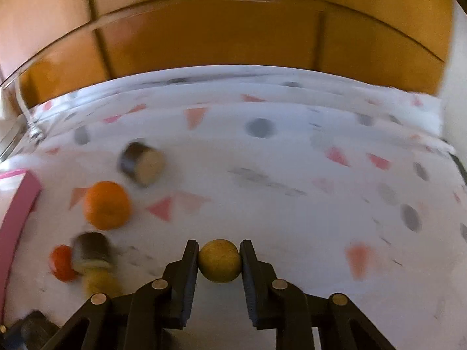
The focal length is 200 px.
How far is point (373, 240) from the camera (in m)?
0.13
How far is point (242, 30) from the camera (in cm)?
24.8
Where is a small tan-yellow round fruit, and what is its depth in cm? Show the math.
Location: (220, 261)
Edges: (220, 239), (220, 283)
Size in pixels = 283 - 239 = 44 px
Physical size ~ 2.5 cm
Depth = focal length * physical size / size in pixels = 200 * 2.5 / 44 = 11.4 cm
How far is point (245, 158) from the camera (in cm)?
19.0
